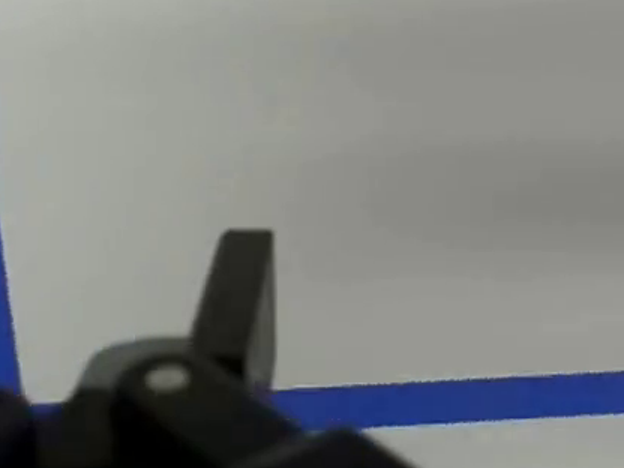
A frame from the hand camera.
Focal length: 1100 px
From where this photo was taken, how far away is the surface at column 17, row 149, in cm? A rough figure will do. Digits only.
43

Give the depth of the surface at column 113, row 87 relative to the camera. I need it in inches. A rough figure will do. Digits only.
17

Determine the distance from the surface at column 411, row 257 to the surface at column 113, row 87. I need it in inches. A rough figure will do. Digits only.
6

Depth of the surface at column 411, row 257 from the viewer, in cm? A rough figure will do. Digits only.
46

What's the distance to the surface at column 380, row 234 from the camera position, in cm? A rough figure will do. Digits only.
46

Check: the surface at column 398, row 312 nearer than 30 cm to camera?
no

